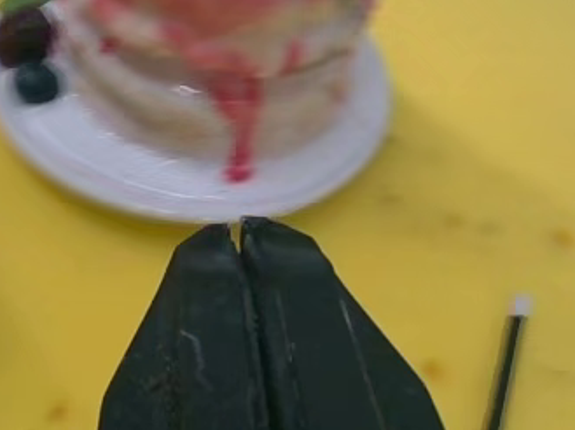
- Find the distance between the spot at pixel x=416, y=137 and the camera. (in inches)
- 8.7 inches.
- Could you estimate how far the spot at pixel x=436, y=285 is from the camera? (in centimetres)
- 18.7 centimetres.
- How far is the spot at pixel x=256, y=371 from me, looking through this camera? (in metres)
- 0.067 metres.
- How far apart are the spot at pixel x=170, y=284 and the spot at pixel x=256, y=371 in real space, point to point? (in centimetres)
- 1.7 centimetres.
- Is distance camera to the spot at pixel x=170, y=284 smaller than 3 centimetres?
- No.
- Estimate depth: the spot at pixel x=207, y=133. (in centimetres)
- 17.1 centimetres.
